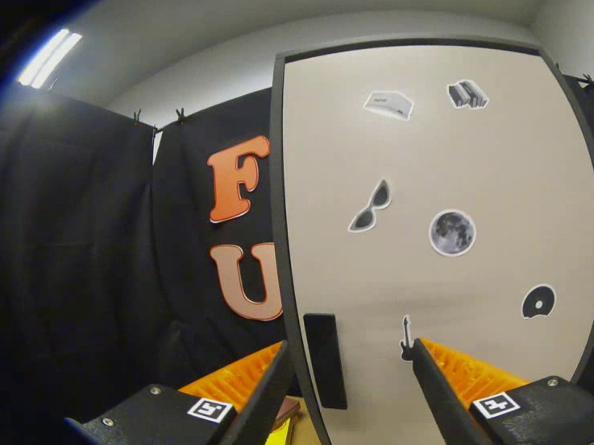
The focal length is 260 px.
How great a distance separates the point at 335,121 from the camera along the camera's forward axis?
235 mm

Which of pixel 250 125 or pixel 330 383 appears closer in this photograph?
pixel 330 383

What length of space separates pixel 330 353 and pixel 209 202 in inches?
33.32

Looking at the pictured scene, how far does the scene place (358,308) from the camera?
21.3 centimetres

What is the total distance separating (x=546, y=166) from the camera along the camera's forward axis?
160 mm

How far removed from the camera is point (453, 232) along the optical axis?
191mm

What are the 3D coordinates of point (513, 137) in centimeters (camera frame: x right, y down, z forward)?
(19.6, -9.8, 17.3)

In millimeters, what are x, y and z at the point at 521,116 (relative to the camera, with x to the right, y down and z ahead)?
(212, -129, 169)

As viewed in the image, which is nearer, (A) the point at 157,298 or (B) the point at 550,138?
(B) the point at 550,138

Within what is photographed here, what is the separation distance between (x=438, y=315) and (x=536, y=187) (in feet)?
0.539

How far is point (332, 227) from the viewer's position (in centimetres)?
22.8

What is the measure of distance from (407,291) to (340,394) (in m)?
0.143

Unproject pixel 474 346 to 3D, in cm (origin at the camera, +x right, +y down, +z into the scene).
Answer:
(15.3, 13.0, 17.2)

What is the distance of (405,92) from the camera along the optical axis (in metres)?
0.213

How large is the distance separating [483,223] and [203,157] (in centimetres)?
101.7

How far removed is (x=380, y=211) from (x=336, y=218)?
0.126 feet

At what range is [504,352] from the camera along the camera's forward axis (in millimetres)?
159

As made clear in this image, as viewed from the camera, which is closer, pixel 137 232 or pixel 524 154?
pixel 524 154

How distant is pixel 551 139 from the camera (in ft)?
0.513

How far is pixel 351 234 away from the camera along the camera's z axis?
0.221 m

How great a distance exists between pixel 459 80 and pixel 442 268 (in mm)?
219
